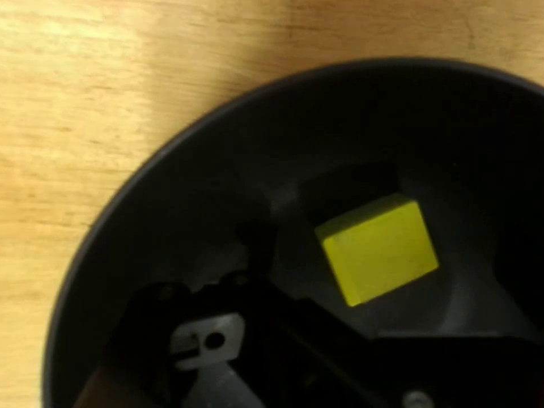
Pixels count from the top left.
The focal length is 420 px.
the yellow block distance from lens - 6 inches.
